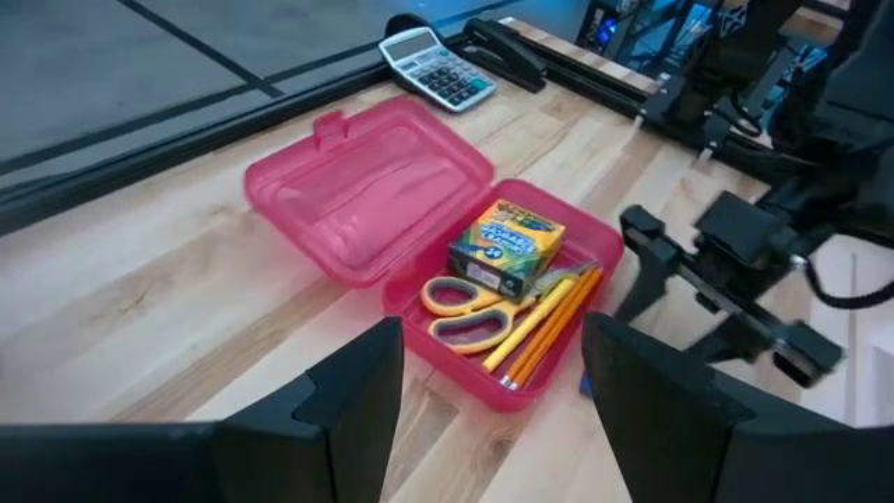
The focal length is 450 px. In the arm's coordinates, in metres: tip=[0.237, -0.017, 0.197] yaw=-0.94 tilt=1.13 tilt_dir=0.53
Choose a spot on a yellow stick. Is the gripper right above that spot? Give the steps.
Yellow stick: at (556, 294)
Spot straight below the gripper: below the picture
Gap right in the picture ≈ 0.125 m
Gap up in the picture ≈ 0.190 m
Picture right, in the arm's axes = (cos(yaw), sin(yaw)) = (cos(-0.94), sin(-0.94)) = (0.590, -0.808)
Picture up, in the arm's axes = (-sin(yaw), cos(yaw)) = (0.808, 0.590)
Move = gap right × picture right + gap up × picture up = 0.125 × (0.590, -0.808) + 0.190 × (0.808, 0.590) = (0.227, 0.011) m
Goal = tip + move = (0.237, -0.017) + (0.227, 0.011) = (0.464, -0.006) m
Length of the move = √(0.227² + 0.011²) = 0.227 m
Lined up (within 0.02 m)? 0.227 ≥ 0.02, so no
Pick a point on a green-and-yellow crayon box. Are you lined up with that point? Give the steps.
Green-and-yellow crayon box: at (504, 250)
Spot straight below the gripper: below the picture
Gap right in the picture ≈ 0.074 m
Gap up in the picture ≈ 0.212 m
Picture right, in the arm's axes = (cos(yaw), sin(yaw)) = (cos(-0.94), sin(-0.94)) = (0.590, -0.808)
Picture up, in the arm's axes = (-sin(yaw), cos(yaw)) = (0.808, 0.590)
Move = gap right × picture right + gap up × picture up = 0.074 × (0.590, -0.808) + 0.212 × (0.808, 0.590) = (0.215, 0.065) m
Goal = tip + move = (0.237, -0.017) + (0.215, 0.065) = (0.452, 0.048) m
Length of the move = √(0.215² + 0.065²) = 0.225 m
Lined up (within 0.02 m)? 0.225 ≥ 0.02, so no
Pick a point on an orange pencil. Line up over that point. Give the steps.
Orange pencil: at (591, 281)
Spot straight below the gripper: below the picture
Gap right in the picture ≈ 0.165 m
Gap up in the picture ≈ 0.215 m
Picture right, in the arm's axes = (cos(yaw), sin(yaw)) = (cos(-0.94), sin(-0.94)) = (0.590, -0.808)
Picture up, in the arm's axes = (-sin(yaw), cos(yaw)) = (0.808, 0.590)
Move = gap right × picture right + gap up × picture up = 0.165 × (0.590, -0.808) + 0.215 × (0.808, 0.590) = (0.271, -0.006) m
Goal = tip + move = (0.237, -0.017) + (0.271, -0.006) = (0.508, -0.023) m
Length of the move = √(0.271² + (-0.006)²) = 0.271 m
Lined up before the move (within 0.02 m)? 0.271 ≥ 0.02, so no
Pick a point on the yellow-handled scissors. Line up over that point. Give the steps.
Yellow-handled scissors: at (485, 306)
Spot straight below the gripper: below the picture
Gap right in the picture ≈ 0.063 m
Gap up in the picture ≈ 0.172 m
Picture right, in the arm's axes = (cos(yaw), sin(yaw)) = (cos(-0.94), sin(-0.94)) = (0.590, -0.808)
Picture up, in the arm's axes = (-sin(yaw), cos(yaw)) = (0.808, 0.590)
Move = gap right × picture right + gap up × picture up = 0.063 × (0.590, -0.808) + 0.172 × (0.808, 0.590) = (0.176, 0.051) m
Goal = tip + move = (0.237, -0.017) + (0.176, 0.051) = (0.413, 0.034) m
Length of the move = √(0.176² + 0.051²) = 0.183 m
Lined up before the move (within 0.02 m)? 0.183 ≥ 0.02, so no
